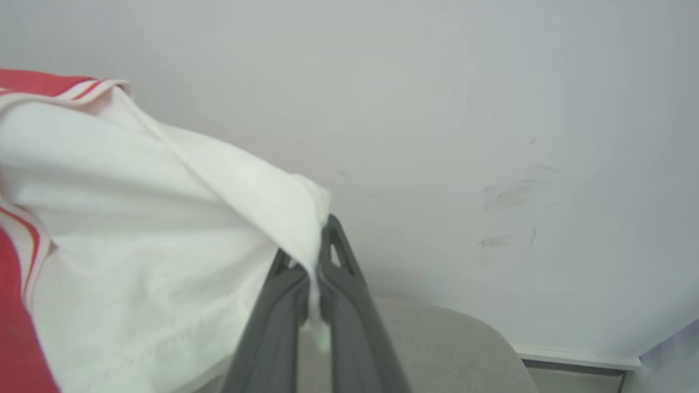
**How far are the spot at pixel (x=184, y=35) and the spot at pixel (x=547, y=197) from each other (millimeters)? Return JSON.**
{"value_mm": 509}

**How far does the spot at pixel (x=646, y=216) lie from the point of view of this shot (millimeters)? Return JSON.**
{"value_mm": 528}

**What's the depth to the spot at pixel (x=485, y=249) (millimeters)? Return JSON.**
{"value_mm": 557}

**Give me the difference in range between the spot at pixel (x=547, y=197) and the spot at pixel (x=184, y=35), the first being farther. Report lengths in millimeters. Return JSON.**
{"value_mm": 151}

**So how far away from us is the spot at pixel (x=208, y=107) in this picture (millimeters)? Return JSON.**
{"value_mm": 397}

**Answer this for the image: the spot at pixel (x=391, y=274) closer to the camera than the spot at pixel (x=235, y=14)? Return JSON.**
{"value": false}

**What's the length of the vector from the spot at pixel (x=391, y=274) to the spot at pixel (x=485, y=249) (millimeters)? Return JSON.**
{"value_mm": 154}

